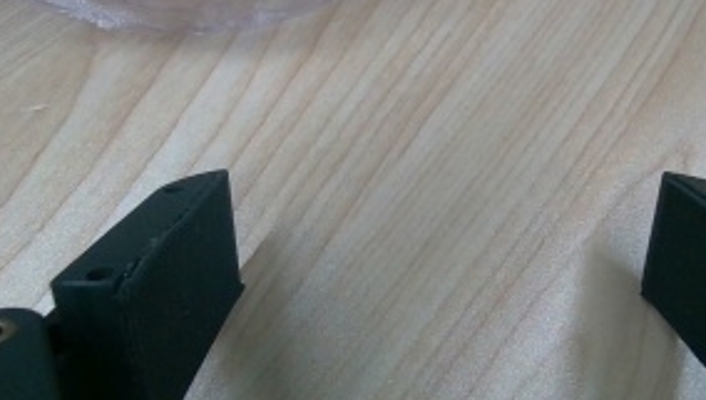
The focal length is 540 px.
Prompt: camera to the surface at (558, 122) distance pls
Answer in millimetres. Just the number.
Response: 117

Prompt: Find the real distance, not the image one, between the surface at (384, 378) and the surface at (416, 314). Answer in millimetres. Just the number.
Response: 13

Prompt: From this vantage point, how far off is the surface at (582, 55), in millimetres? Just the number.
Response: 124

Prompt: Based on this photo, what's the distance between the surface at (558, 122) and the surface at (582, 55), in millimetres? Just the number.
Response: 21

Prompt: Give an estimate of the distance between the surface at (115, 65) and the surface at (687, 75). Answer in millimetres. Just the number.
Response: 134

